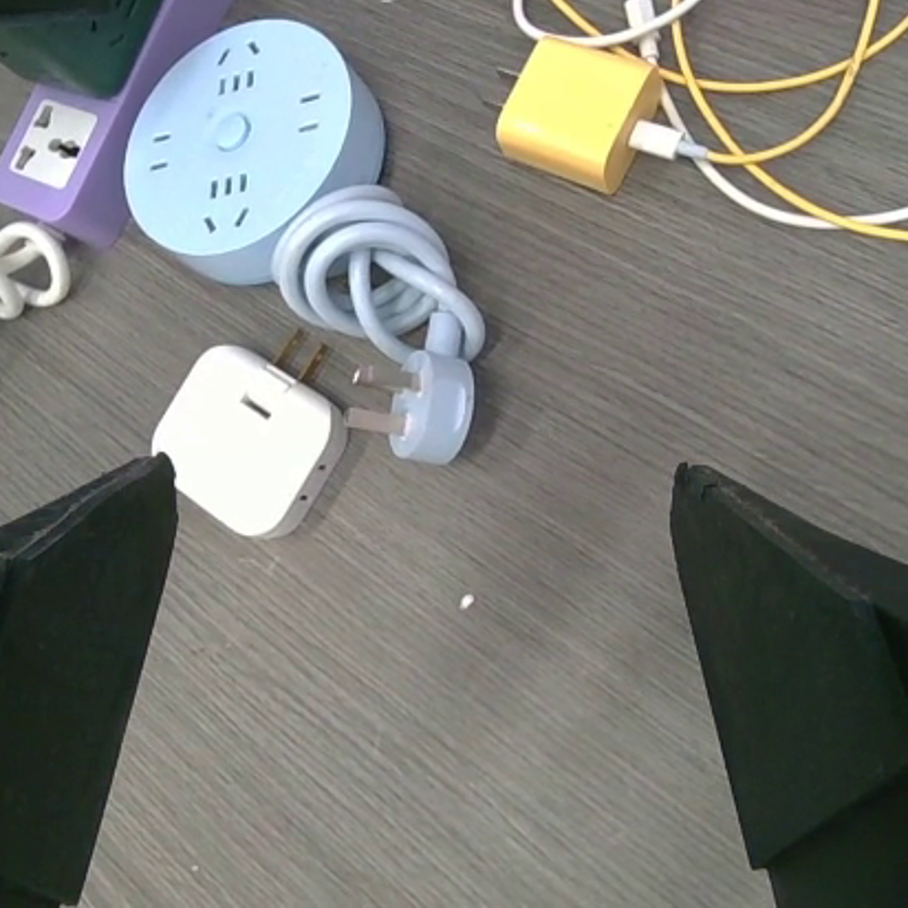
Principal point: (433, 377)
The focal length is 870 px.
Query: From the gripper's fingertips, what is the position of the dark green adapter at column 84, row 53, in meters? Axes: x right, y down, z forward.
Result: (-0.130, -0.141, 0.177)
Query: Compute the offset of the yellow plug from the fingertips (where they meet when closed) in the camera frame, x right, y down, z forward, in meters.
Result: (0.051, -0.109, 0.136)
